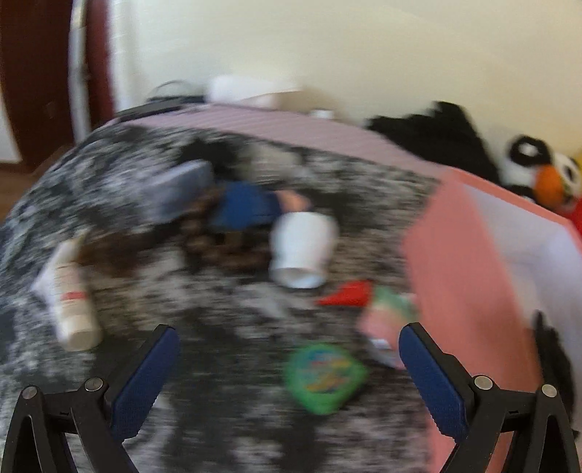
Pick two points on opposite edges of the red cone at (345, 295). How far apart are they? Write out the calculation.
True span ≈ 2.2 cm
Edge pixels: (345, 283), (345, 306)
Span in the image = 306 - 283 = 23 px
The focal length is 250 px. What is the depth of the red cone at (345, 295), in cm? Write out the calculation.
Distance = focal length × true span / span in the image = 250 × 2.2 / 23 = 23.9 cm
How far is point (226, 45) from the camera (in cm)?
49.6
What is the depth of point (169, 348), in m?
0.093
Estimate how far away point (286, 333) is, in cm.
21.0
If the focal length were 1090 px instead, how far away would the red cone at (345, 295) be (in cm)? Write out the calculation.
Distance = focal length × true span / span in the image = 1090 × 2.2 / 23 = 104.3 cm
